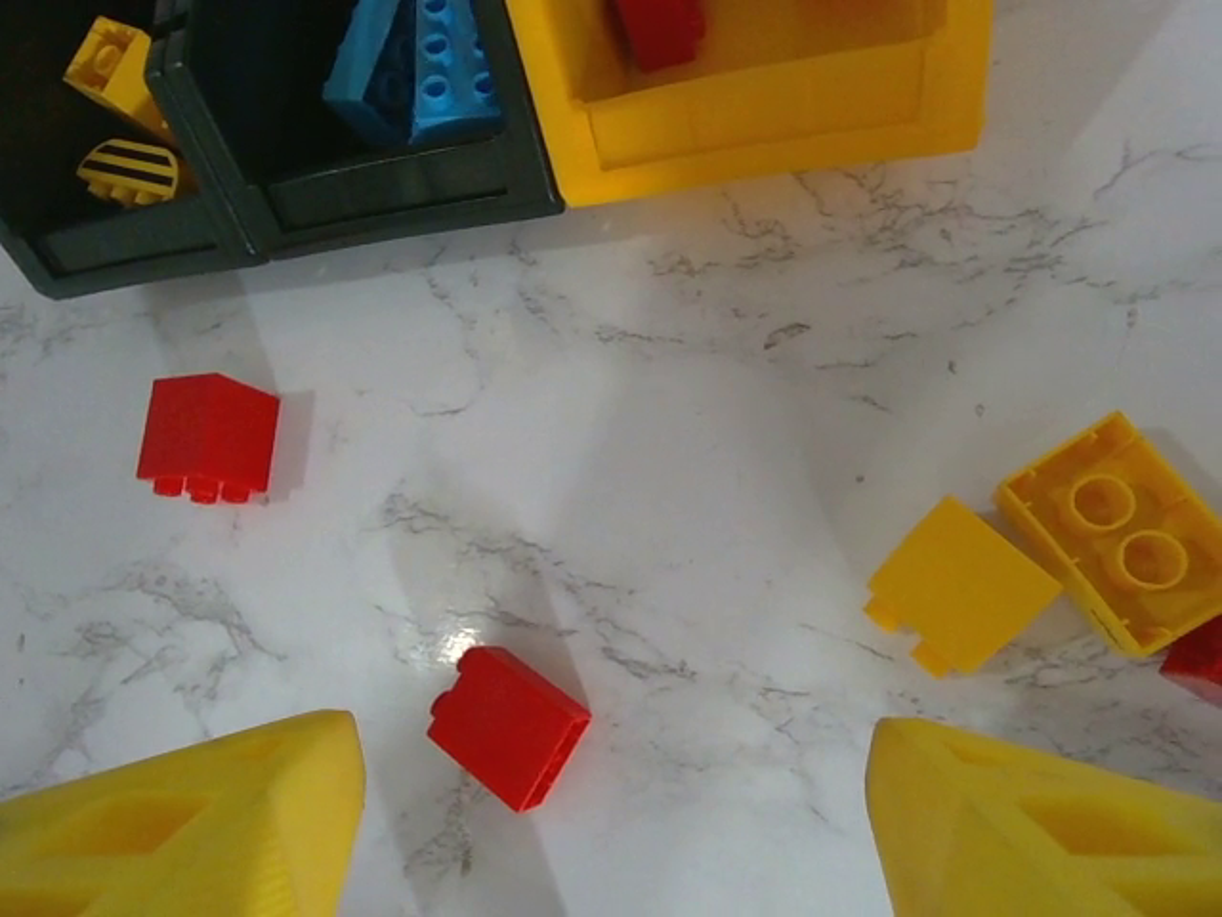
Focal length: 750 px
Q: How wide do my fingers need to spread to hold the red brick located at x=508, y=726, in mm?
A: 41mm
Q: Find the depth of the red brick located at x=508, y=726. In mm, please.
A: 217mm
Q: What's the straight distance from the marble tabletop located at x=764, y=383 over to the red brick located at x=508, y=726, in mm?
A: 127mm
